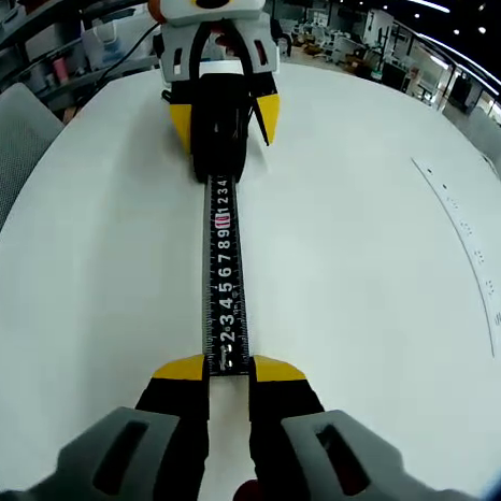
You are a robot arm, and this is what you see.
Query: Estimate the black tape measure at pixel [226, 342]'s real width, not how big it looks in the image.
Result: roughly 2.3 centimeters
Query: Please report the distance between the lens and the black tape measure at pixel [226, 342].
Result: About 11.9 centimeters.
